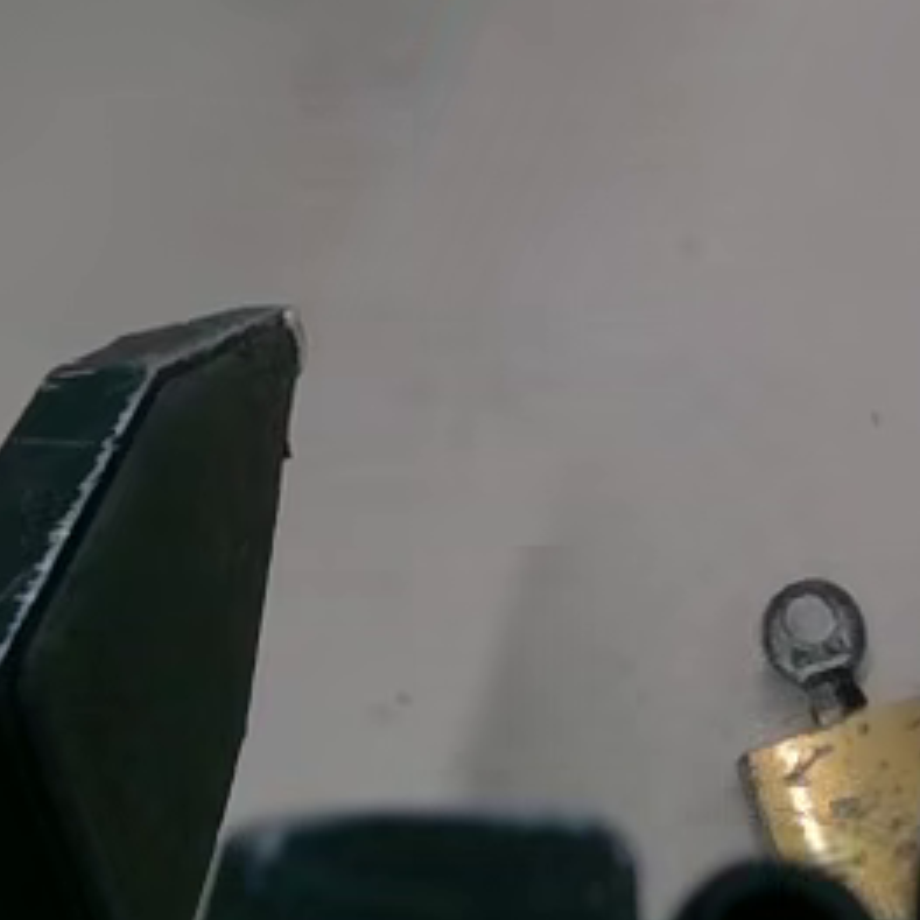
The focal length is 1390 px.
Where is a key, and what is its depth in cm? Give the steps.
Position in the image: (813, 638)
Edge pixels: (813, 578), (813, 708)
Apparent size = 708 - 578 = 130 px
Physical size ≈ 1.5 cm
Distance from the camera = focal length · physical size / apparent size = 1390 · 1.5 / 130 = 16.0 cm
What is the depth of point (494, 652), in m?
0.162
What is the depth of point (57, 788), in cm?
6.1
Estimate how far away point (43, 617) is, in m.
0.060
